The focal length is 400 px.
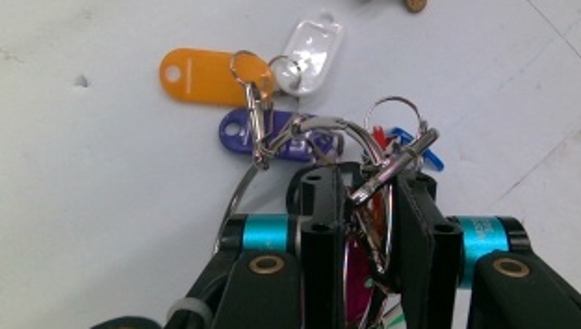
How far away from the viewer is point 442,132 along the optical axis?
0.562ft

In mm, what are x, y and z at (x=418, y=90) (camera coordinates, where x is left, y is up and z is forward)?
(-58, 33, 177)

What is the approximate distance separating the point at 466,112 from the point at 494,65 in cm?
2.9

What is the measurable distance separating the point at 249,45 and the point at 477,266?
146mm

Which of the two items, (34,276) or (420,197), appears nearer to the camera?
(420,197)

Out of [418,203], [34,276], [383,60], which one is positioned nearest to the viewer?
[418,203]

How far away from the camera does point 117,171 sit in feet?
0.554

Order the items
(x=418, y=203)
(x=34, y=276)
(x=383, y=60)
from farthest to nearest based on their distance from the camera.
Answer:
1. (x=383, y=60)
2. (x=34, y=276)
3. (x=418, y=203)

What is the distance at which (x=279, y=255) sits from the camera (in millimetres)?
75

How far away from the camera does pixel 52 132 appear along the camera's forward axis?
0.571ft

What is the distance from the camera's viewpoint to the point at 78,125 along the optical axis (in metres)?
0.175

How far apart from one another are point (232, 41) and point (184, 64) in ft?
0.081

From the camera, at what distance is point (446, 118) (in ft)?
0.569

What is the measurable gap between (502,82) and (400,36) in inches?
2.03

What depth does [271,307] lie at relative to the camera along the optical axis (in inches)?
2.40

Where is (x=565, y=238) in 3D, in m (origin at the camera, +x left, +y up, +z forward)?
(-0.115, -0.031, 0.157)

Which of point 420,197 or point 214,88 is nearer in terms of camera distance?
point 420,197

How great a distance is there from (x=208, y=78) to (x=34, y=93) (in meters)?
0.074

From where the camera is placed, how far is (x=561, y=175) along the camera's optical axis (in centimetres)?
16.5

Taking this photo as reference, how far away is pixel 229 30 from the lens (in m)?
0.187

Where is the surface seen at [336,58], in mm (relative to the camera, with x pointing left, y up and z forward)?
(-21, 48, 183)

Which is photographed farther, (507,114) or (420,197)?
(507,114)

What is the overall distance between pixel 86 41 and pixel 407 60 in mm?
143
